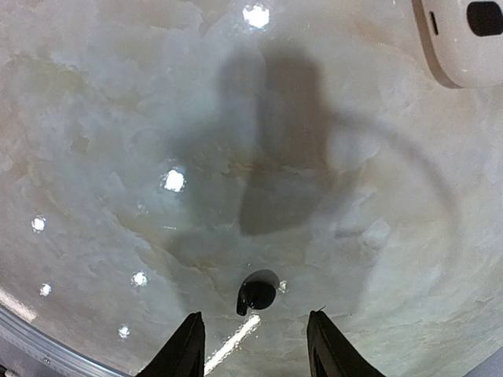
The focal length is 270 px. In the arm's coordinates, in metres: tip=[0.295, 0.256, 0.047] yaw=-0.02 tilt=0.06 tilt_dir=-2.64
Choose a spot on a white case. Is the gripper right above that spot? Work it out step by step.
White case: pixel (470, 59)
Where the gripper would land: (258, 258)
Gap right in the picture: about 0.073 m
Gap up in the picture: about 0.098 m
Picture right, in the arm's axes = (cos(yaw), sin(yaw)) = (cos(-0.02), sin(-0.02)) = (1.000, -0.020)
Picture up, in the arm's axes = (-sin(yaw), cos(yaw)) = (0.020, 1.000)
Move = gap right * picture right + gap up * picture up = 0.073 * (1.000, -0.020) + 0.098 * (0.020, 1.000) = (0.075, 0.097) m
Goal = tip + move = (0.295, 0.256) + (0.075, 0.097) = (0.370, 0.353) m
Distance to move = sqrt(0.075^2 + 0.097^2) = 0.123 m
Lined up (within 0.02 m)? 0.123 >= 0.02, so no
